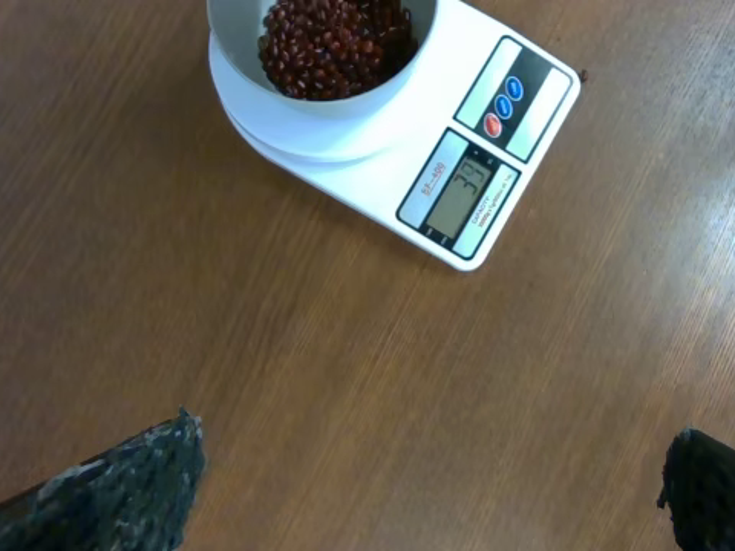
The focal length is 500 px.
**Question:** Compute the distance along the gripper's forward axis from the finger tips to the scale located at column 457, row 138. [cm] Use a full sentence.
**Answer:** Measured along the approach axis, the fingertips are short of the scale located at column 457, row 138 by 25.1 centimeters.

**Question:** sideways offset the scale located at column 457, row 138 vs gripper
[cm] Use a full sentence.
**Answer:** Measured sideways from the fingers, the position of the scale located at column 457, row 138 is 1.0 centimeters to the right.

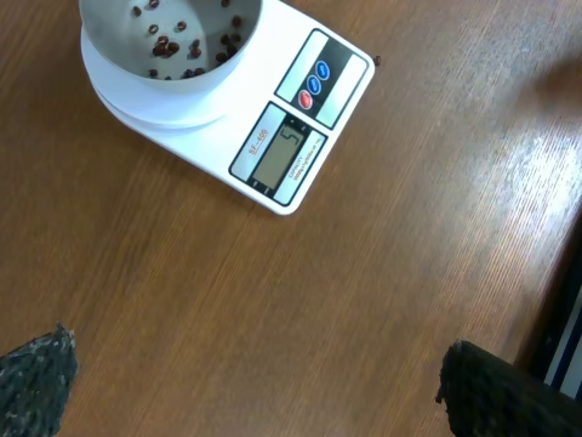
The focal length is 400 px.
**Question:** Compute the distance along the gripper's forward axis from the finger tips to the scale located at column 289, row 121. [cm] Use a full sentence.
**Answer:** Measured along the approach axis, the fingertips are short of the scale located at column 289, row 121 by 24.7 centimeters.

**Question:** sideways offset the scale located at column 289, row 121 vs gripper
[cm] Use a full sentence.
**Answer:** Measured sideways from the fingers, the position of the scale located at column 289, row 121 is 2.0 centimeters to the right.

